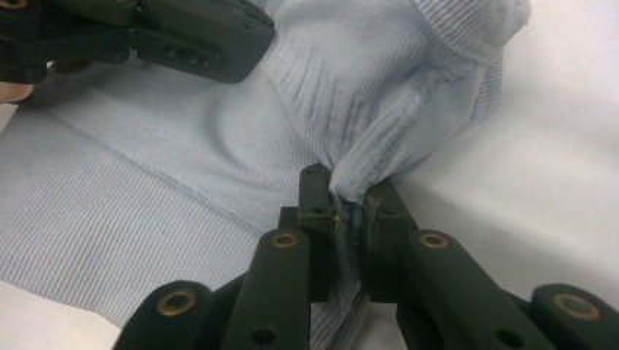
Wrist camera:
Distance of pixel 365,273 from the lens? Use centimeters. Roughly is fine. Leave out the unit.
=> 8
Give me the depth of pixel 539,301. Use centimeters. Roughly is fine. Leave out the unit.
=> 5
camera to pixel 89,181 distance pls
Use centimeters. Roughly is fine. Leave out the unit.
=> 12
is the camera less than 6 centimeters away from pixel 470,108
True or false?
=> false
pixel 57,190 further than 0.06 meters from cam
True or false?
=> true
